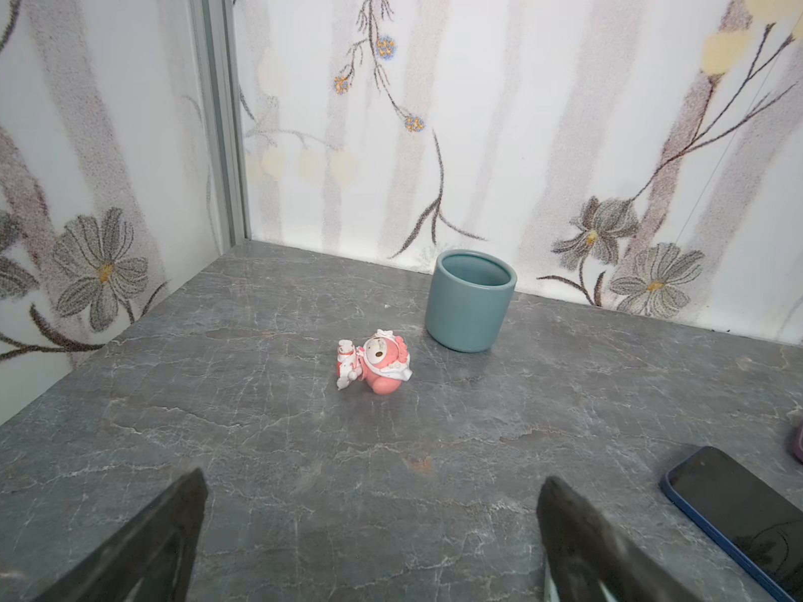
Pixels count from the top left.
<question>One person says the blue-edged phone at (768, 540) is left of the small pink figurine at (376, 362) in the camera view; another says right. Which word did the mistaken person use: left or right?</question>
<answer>left</answer>
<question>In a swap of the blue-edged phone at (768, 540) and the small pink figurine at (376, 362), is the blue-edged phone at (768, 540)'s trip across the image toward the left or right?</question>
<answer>left</answer>
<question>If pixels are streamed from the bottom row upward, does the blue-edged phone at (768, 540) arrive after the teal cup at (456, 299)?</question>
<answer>no</answer>
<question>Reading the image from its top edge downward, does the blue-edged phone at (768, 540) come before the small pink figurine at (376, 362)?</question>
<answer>no</answer>
